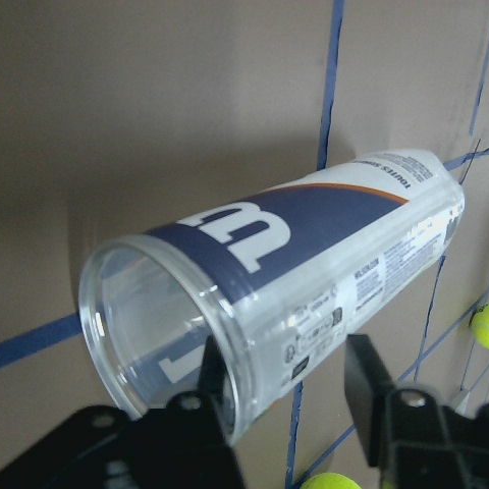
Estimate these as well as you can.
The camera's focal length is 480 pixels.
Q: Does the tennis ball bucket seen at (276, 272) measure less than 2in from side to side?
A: No.
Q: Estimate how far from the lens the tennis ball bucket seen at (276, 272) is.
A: Its depth is about 15.3cm.
